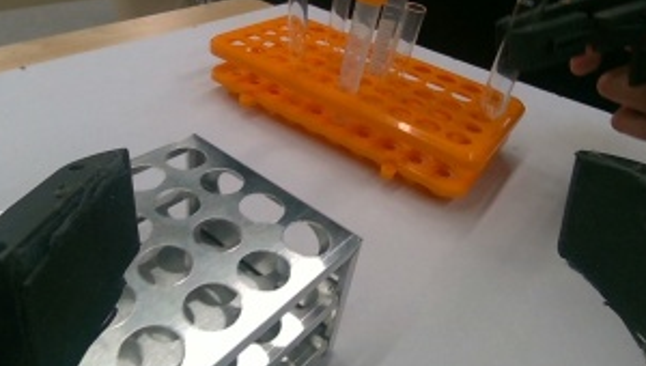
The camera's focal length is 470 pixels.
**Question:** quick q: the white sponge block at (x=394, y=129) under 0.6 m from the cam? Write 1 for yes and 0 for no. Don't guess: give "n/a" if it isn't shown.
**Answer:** n/a

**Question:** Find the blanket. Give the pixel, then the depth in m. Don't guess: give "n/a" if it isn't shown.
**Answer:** n/a

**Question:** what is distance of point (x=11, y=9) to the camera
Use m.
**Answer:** 1.402 m

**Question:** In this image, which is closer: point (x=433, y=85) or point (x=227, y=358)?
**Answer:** Point (x=227, y=358)

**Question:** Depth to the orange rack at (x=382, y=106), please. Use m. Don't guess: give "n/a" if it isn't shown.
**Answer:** 0.338 m

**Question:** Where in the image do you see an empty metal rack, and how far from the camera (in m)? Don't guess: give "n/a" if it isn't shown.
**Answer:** (x=220, y=268), 0.162 m

